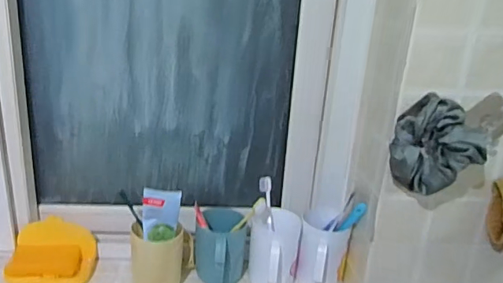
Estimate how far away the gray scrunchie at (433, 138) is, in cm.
57.3
